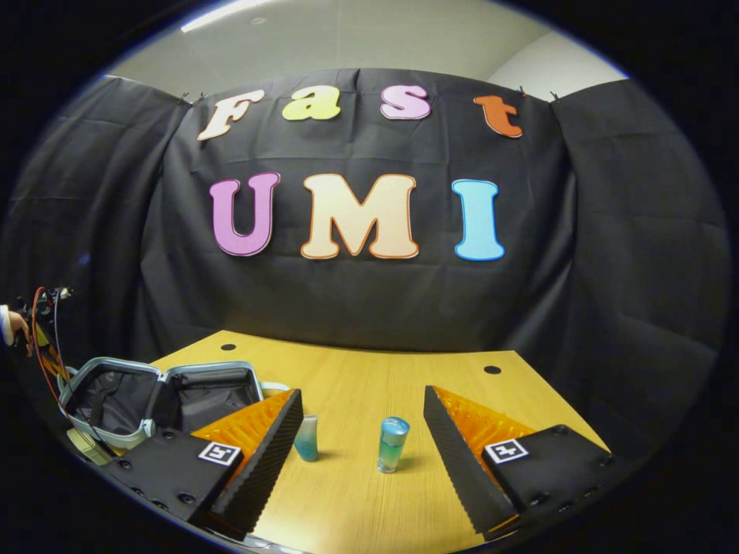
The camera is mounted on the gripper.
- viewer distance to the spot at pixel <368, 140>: 72.9 cm
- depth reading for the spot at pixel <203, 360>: 57.3 cm
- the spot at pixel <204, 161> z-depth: 70.4 cm
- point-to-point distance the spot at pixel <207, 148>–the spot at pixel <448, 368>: 125.6 cm
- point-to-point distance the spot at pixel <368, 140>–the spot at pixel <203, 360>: 96.5 cm
